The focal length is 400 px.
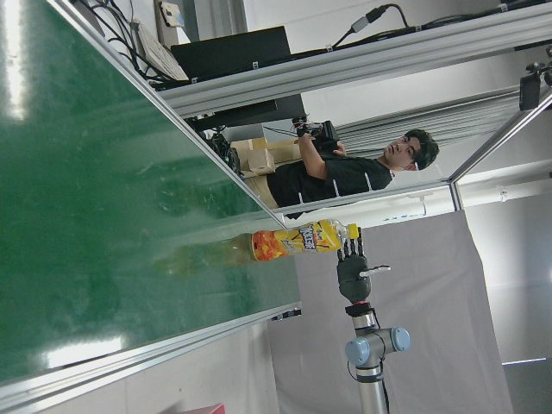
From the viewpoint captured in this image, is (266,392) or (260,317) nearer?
(260,317)

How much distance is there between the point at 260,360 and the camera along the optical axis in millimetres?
1512

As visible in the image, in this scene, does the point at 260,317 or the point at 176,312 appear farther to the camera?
the point at 260,317

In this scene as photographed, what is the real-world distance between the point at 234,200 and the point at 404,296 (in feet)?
3.829

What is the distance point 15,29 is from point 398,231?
1.628 meters

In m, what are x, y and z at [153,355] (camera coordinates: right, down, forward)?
(-0.105, 0.127, 0.338)

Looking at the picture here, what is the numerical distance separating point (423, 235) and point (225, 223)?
126.1 cm

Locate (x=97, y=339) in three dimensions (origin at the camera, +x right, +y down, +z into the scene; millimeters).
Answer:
(-120, 89, 265)

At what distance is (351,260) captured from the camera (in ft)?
4.531

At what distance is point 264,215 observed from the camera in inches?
40.20

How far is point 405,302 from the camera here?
1650 millimetres

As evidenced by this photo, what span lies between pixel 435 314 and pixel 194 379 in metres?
1.102

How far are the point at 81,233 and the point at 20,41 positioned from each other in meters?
0.124

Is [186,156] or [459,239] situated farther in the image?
[459,239]

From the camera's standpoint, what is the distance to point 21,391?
0.652ft

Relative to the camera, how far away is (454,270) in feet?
5.371

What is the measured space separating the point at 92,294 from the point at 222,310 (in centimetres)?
29.6

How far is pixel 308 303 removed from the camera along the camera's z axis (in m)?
1.703

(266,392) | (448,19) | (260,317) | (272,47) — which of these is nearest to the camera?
(448,19)

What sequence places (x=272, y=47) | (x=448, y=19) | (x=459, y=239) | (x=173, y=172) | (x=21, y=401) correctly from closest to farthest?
(x=21, y=401) < (x=173, y=172) < (x=448, y=19) < (x=272, y=47) < (x=459, y=239)

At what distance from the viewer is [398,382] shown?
5.246 ft

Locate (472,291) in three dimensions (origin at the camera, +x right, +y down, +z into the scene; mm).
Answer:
(795, 345, 1621)

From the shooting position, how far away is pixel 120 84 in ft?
1.198
